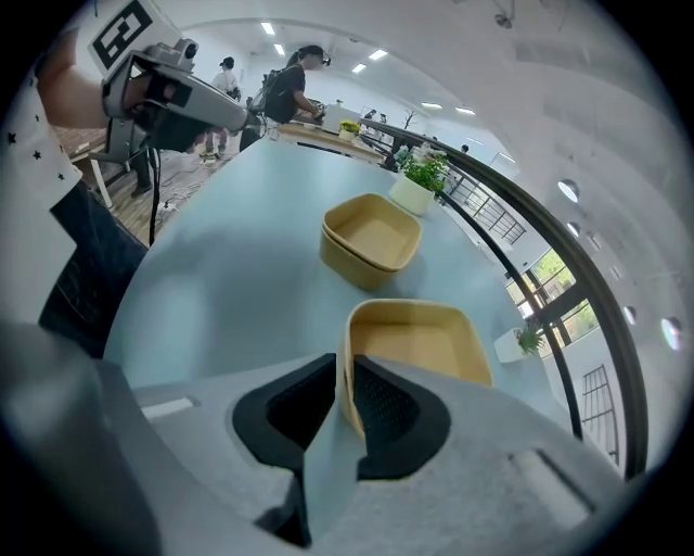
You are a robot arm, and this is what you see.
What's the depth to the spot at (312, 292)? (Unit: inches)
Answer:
7.0 in
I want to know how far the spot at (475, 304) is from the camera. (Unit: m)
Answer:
0.265 m
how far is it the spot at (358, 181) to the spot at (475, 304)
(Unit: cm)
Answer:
44.6 cm
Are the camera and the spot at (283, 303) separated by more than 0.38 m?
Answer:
no
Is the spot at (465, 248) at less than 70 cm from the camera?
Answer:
yes
